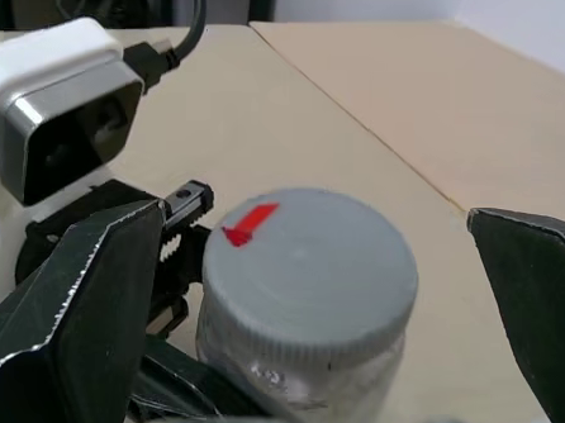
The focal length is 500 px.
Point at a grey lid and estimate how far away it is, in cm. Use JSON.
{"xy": [319, 290], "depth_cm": 11.2}
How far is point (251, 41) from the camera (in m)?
0.69
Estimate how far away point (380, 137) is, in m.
0.49
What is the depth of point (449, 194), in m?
0.42
